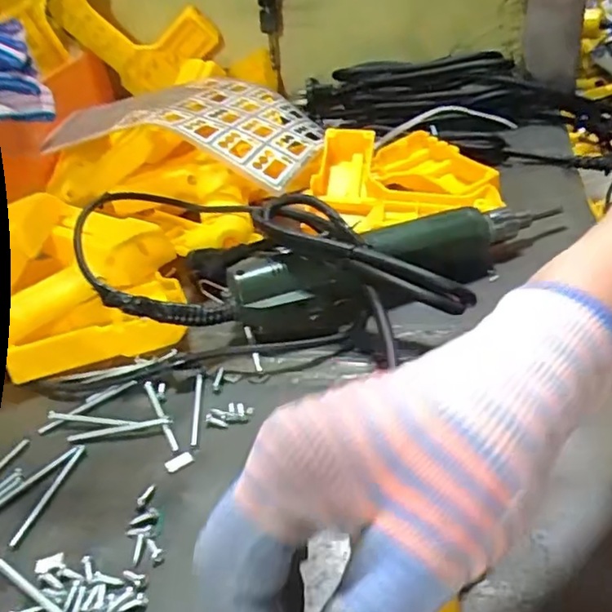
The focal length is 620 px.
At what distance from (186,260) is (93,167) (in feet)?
0.526

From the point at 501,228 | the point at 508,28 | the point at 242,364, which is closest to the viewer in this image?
the point at 242,364

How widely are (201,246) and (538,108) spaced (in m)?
0.386

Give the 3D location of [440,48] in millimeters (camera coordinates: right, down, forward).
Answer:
(145, -279, 675)

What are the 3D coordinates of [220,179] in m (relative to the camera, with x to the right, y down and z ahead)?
(-0.073, -0.108, 0.536)

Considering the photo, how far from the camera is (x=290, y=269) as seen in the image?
40.6 centimetres

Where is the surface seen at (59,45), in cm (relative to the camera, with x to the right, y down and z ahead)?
(-25.8, -27.3, 65.3)

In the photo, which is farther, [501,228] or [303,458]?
[501,228]

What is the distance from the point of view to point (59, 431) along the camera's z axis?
372 millimetres

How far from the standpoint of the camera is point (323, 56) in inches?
28.02

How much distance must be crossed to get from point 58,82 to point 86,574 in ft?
1.860

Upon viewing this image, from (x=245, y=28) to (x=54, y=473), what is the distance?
1.806ft

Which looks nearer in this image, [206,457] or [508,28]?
[206,457]

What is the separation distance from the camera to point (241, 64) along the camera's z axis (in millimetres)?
708

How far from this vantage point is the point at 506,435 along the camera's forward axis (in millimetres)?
164

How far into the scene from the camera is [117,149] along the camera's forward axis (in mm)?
537

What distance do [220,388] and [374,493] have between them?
0.758 ft

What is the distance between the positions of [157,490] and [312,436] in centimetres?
19.0

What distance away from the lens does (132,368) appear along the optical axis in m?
0.406

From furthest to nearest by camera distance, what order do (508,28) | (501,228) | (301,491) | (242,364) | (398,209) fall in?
(508,28), (398,209), (501,228), (242,364), (301,491)

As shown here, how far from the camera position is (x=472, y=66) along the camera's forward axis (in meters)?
0.628

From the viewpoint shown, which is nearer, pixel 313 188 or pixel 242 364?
pixel 242 364

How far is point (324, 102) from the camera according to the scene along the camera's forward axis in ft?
2.208
